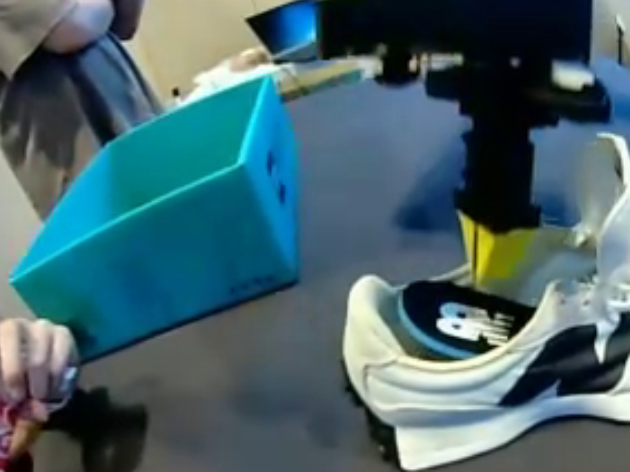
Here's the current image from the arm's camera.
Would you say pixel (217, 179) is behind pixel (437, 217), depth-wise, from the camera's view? no
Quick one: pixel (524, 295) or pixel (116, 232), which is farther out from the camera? Pixel (116, 232) is deeper.
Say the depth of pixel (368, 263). 46.3 cm or so.
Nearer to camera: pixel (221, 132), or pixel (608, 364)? Pixel (608, 364) is closest.
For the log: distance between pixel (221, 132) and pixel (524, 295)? 60.4 cm or so.
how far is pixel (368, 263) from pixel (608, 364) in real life 26.8 cm or so.
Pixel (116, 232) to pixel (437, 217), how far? Straight line: 32.7 cm.
